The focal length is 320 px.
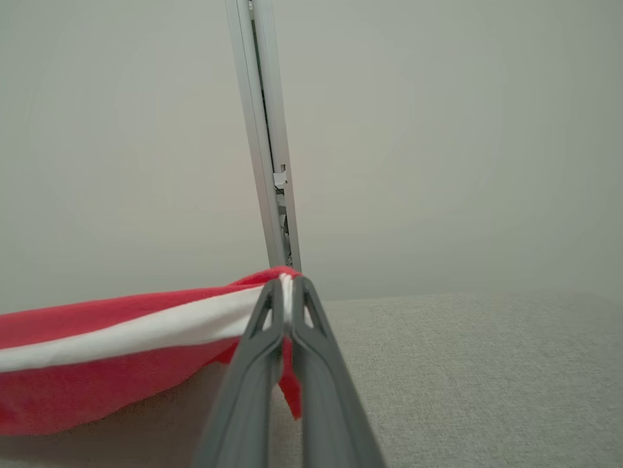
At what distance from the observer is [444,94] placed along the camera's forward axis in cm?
57.5

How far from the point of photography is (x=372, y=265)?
26.76 inches

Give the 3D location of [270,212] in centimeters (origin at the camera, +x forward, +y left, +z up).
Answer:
(64.7, 8.3, 4.3)

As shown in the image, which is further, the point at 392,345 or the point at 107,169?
the point at 107,169

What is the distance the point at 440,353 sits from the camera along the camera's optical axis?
0.282m

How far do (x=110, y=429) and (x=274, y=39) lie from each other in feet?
1.938

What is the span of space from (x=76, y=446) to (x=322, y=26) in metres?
0.631

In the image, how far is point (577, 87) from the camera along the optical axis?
0.562 meters

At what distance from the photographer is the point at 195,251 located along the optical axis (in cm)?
66.9

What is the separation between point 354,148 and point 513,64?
0.282 meters

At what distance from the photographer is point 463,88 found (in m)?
0.571

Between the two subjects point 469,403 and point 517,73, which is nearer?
point 469,403

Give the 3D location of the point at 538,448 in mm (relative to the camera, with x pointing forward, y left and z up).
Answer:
(192, -140, -132)

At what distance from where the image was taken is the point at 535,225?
637 millimetres

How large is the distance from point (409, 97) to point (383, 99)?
0.043 m

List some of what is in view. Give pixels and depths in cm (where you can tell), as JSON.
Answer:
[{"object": "garment", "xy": [83, 351]}, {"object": "metal post", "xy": [265, 149], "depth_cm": 61.2}]

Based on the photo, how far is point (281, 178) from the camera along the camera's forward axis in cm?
63.1
